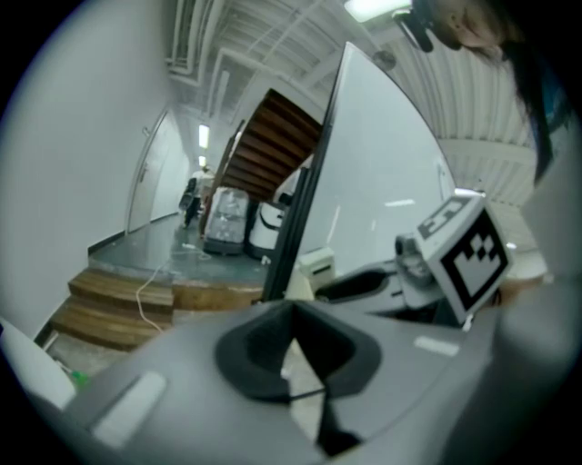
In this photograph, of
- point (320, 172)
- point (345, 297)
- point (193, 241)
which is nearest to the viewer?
point (345, 297)

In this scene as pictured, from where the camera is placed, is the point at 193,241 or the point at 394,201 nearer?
the point at 394,201

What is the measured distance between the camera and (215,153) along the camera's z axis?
3.294m

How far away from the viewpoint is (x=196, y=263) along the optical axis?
57.40 inches

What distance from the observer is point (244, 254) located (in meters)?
2.392

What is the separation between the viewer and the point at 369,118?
26.1 cm

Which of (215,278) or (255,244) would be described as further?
(255,244)

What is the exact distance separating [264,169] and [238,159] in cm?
54.9

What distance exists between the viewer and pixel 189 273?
1194mm

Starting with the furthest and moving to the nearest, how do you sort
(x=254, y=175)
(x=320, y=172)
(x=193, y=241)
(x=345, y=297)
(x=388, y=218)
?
(x=254, y=175), (x=193, y=241), (x=388, y=218), (x=320, y=172), (x=345, y=297)

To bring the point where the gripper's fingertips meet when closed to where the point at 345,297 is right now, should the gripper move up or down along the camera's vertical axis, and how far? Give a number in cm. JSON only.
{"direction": "down", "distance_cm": 3.3}

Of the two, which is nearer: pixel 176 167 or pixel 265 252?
pixel 265 252

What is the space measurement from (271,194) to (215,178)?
1.273 meters

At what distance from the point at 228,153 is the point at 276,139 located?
1098mm

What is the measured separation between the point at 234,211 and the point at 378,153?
7.226ft

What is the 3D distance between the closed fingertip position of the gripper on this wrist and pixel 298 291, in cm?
10.1

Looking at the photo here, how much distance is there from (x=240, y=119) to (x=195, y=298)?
9.367 feet

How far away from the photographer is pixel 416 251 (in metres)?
0.105

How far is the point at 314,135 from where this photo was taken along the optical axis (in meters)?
2.118

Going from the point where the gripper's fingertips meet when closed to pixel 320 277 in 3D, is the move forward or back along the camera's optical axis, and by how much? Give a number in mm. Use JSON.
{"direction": "forward", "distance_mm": 91}

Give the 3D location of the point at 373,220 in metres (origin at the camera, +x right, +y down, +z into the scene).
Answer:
(0.190, -0.028, 0.297)

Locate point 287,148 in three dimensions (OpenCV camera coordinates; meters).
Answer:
(-0.091, -1.505, 2.236)

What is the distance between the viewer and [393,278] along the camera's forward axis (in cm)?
11.0

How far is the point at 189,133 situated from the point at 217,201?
8.562 feet

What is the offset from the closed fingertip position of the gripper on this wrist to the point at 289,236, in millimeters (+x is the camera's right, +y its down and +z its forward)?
(-13, -46, 113)

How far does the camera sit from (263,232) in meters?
2.224

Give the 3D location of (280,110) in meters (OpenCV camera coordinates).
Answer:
(-0.186, -1.842, 1.661)
